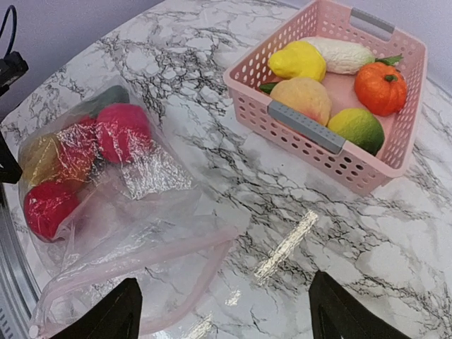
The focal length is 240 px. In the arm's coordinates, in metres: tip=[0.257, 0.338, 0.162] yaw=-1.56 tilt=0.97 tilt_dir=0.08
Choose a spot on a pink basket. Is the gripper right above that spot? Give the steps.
Pink basket: pixel (360, 171)
Where the gripper would land: (238, 289)
Gap right in the picture ≈ 0.129 m
Gap up in the picture ≈ 0.101 m
Picture right, in the arm's axes = (cos(yaw), sin(yaw)) = (cos(-1.56), sin(-1.56)) = (0.011, -1.000)
Picture up, in the arm's axes = (-sin(yaw), cos(yaw)) = (1.000, 0.011)
Move = gap right * picture right + gap up * picture up = 0.129 * (0.011, -1.000) + 0.101 * (1.000, 0.011) = (0.102, -0.128) m
Goal = tip + move = (0.257, 0.338) + (0.102, -0.128) = (0.359, 0.210) m
Distance to move = sqrt(0.102^2 + (-0.128)^2) = 0.164 m
Lined up (within 0.02 m)? 0.164 >= 0.02, so no
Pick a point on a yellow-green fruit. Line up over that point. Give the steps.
Yellow-green fruit: pixel (357, 125)
Where the gripper would land: (238, 289)
Gap right in the picture ≈ 0.128 m
Gap up in the picture ≈ 0.140 m
Picture right, in the arm's axes = (cos(yaw), sin(yaw)) = (cos(-1.56), sin(-1.56)) = (0.011, -1.000)
Picture up, in the arm's axes = (-sin(yaw), cos(yaw)) = (1.000, 0.011)
Move = gap right * picture right + gap up * picture up = 0.128 * (0.011, -1.000) + 0.140 * (1.000, 0.011) = (0.141, -0.126) m
Goal = tip + move = (0.257, 0.338) + (0.141, -0.126) = (0.398, 0.212) m
Distance to move = sqrt(0.141^2 + (-0.126)^2) = 0.189 m
Lined up before the move (within 0.02 m)? 0.189 >= 0.02, so no
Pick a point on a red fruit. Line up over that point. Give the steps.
Red fruit: pixel (123, 128)
Where the gripper would land: (238, 289)
Gap right in the picture ≈ -0.120 m
Gap up in the picture ≈ 0.161 m
Picture right, in the arm's axes = (cos(yaw), sin(yaw)) = (cos(-1.56), sin(-1.56)) = (0.011, -1.000)
Picture up, in the arm's axes = (-sin(yaw), cos(yaw)) = (1.000, 0.011)
Move = gap right * picture right + gap up * picture up = -0.120 * (0.011, -1.000) + 0.161 * (1.000, 0.011) = (0.160, 0.122) m
Goal = tip + move = (0.257, 0.338) + (0.160, 0.122) = (0.417, 0.460) m
Distance to move = sqrt(0.160^2 + 0.122^2) = 0.201 m
Lined up before the move (within 0.02 m)? 0.201 >= 0.02, so no
